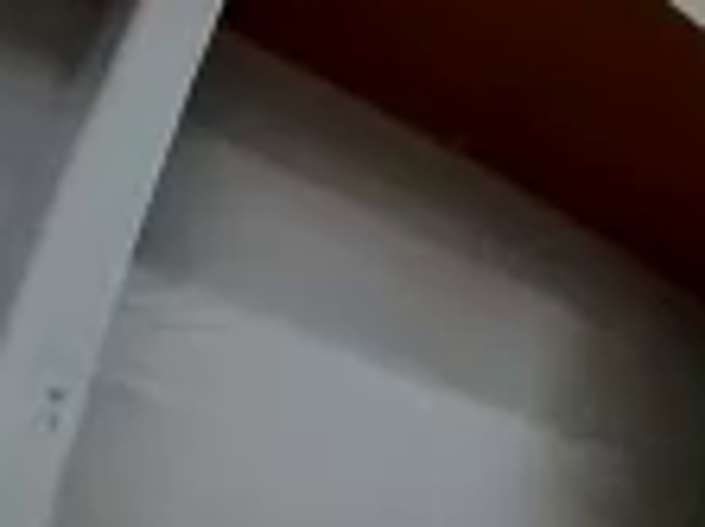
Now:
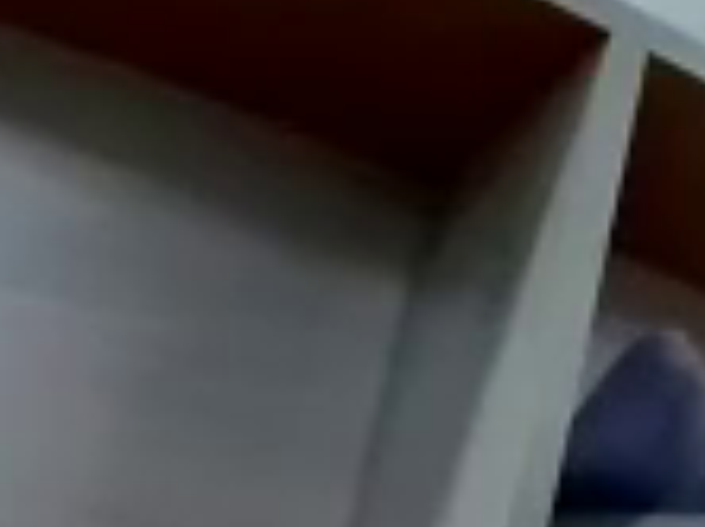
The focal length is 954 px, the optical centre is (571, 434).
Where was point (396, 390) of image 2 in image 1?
[36, 210]
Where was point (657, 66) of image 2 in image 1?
out of view
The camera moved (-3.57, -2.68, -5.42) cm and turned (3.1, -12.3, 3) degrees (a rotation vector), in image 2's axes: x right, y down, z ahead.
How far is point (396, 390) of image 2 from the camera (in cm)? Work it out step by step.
In image 1: (36, 210)
Lens distortion: too large to triangulate
Depth ~ 32.8 cm
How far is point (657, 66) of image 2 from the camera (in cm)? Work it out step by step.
In image 1: out of view, so can't triangulate
Depth ~ 25.2 cm
